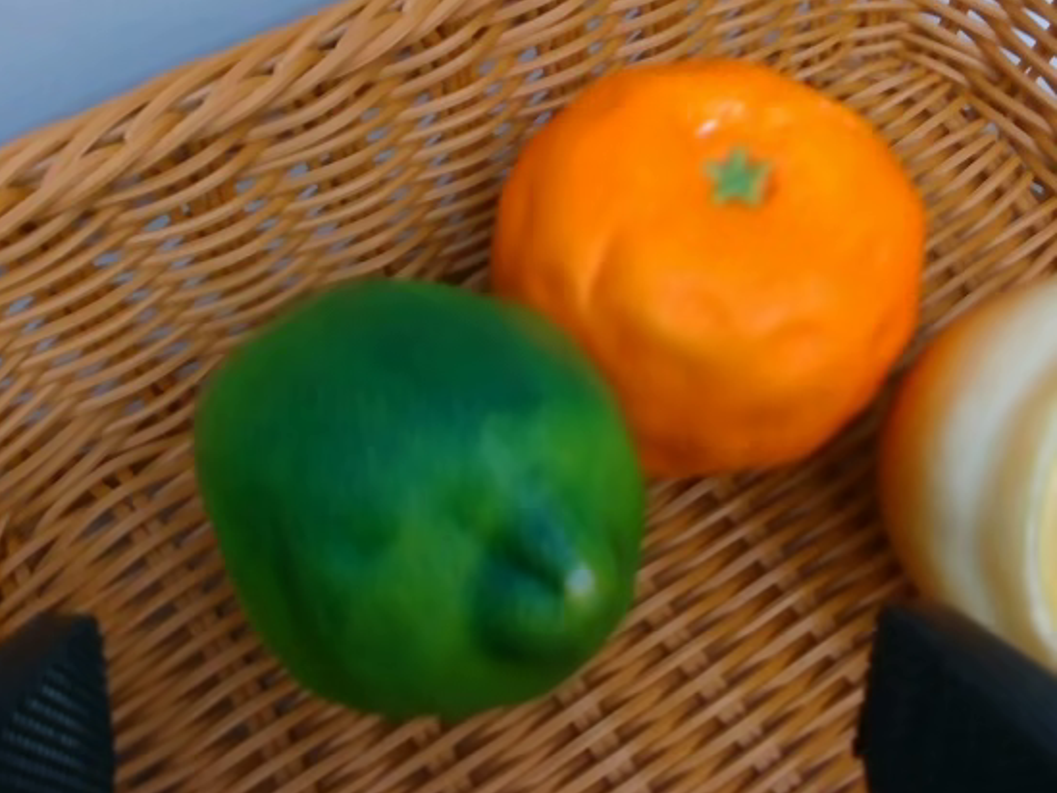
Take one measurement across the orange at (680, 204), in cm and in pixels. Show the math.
True size ≈ 6.8 cm
Opposite edges: (583, 89), (856, 413)
Size in the image = √((856 - 583)² + (413 - 89)²) = 424 px
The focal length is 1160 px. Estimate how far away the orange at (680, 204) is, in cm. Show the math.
Distance = focal length × true size / size in the image = 1160 × 6.8 / 424 = 18.6 cm
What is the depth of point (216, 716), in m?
0.204
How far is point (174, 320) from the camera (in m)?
0.208
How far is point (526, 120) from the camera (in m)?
0.223
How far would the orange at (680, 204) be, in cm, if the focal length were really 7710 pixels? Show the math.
Distance = focal length × true size / size in the image = 7710 × 6.8 / 424 = 123.7 cm
